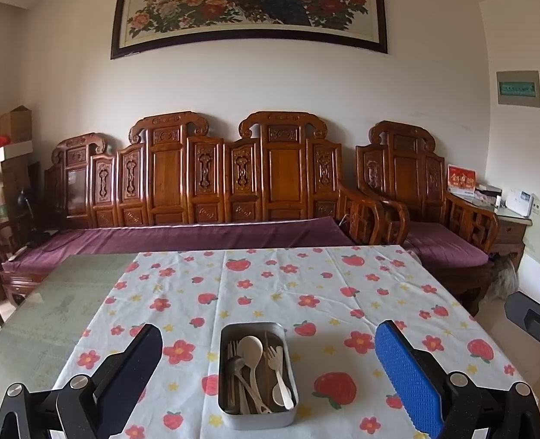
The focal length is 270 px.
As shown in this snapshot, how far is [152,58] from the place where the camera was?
1361 mm

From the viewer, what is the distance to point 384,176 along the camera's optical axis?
1.578m

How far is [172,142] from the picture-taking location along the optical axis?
1493 mm

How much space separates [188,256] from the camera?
885 mm

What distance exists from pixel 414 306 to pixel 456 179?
4.865 feet

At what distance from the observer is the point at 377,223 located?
1.034 m

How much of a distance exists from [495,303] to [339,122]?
5.330 feet

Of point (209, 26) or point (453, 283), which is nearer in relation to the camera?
point (453, 283)

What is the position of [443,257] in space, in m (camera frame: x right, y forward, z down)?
(0.832, 1.066, 0.157)

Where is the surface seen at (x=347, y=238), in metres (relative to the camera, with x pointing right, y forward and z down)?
(0.390, 1.289, 0.091)

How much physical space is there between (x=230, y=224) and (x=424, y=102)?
157.2 centimetres

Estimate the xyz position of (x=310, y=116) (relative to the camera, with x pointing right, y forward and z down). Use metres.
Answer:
(0.242, 1.505, -0.621)

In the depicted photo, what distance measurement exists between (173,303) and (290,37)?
1581 mm

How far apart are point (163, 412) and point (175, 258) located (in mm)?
588

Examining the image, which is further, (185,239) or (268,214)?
(268,214)

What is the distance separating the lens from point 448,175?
1.593 metres

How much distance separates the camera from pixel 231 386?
1.307 ft

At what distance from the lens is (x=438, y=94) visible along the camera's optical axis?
1496 mm

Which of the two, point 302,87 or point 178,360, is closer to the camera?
point 178,360

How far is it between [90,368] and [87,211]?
1451 mm

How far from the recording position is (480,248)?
1208 mm

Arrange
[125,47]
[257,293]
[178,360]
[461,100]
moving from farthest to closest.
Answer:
[461,100]
[125,47]
[257,293]
[178,360]

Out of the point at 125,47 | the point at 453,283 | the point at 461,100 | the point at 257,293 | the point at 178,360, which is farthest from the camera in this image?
the point at 461,100
